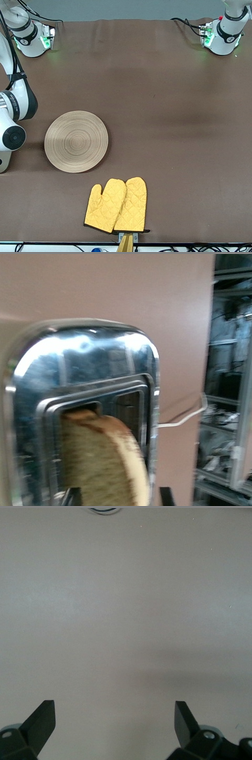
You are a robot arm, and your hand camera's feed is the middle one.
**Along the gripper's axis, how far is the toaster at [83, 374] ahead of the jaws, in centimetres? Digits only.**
1.3

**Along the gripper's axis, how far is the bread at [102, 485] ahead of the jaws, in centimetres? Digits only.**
1.0

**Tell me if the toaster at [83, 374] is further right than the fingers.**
Nope

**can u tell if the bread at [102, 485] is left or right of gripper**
left

